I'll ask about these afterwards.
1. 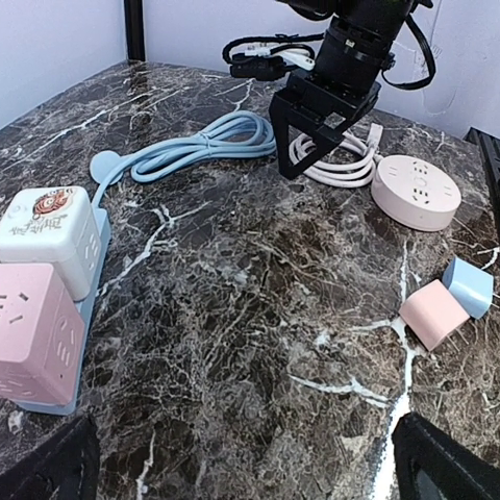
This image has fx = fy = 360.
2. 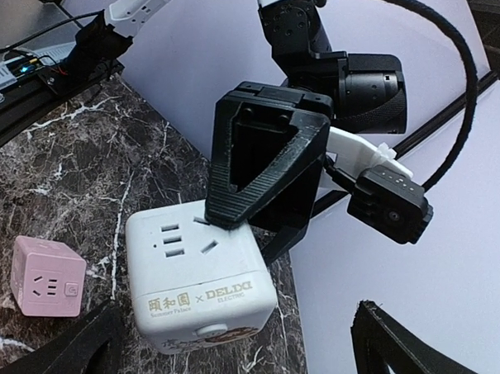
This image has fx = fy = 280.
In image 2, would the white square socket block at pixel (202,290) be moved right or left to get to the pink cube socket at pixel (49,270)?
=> left
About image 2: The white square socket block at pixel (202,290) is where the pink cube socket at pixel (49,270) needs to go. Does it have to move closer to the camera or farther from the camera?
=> closer
